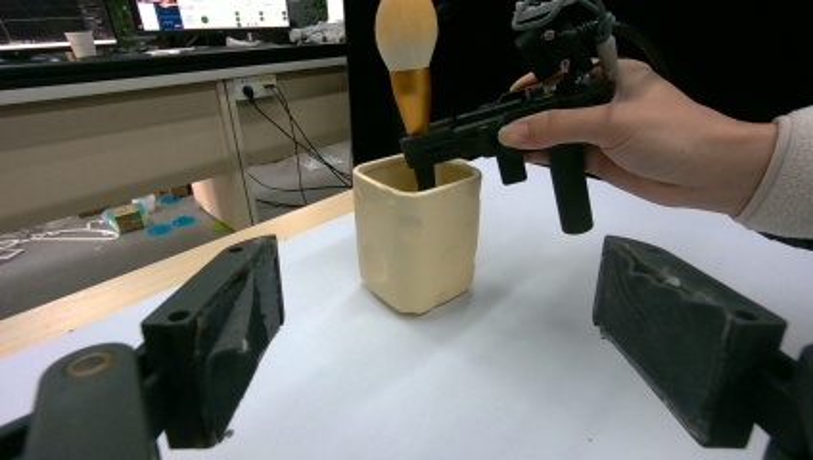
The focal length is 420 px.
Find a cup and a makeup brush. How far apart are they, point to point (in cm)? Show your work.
Cup: pixel (417, 225), depth: about 29.6 cm
Makeup brush: pixel (413, 91), depth: about 29.7 cm
Gap across the image: about 9.6 cm
Depth gap = 29.7 - 29.6 = 0.1 cm
Total distance = sqrt(gap across the image^2 + depth gap^2) = sqrt(9.6^2 + 0.1^2) = 9.6 cm
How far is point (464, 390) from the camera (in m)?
0.278
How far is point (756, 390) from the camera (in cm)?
6.6
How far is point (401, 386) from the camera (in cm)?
28.0
